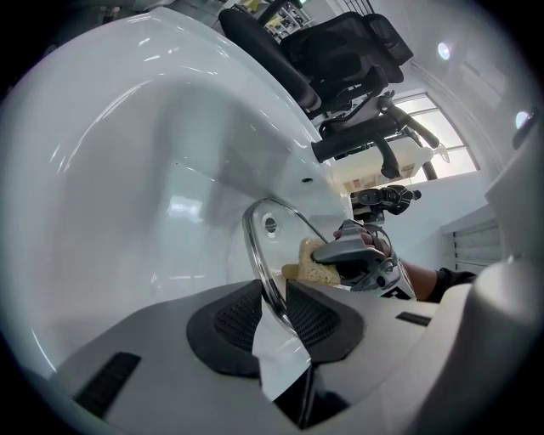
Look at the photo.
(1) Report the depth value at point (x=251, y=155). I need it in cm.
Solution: 17.8
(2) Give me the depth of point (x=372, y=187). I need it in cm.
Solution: 28.4
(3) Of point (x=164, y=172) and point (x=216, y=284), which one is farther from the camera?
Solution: point (x=216, y=284)
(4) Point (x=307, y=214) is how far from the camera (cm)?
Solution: 36.2
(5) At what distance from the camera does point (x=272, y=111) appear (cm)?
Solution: 14.5
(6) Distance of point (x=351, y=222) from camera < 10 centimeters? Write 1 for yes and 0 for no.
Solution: 0
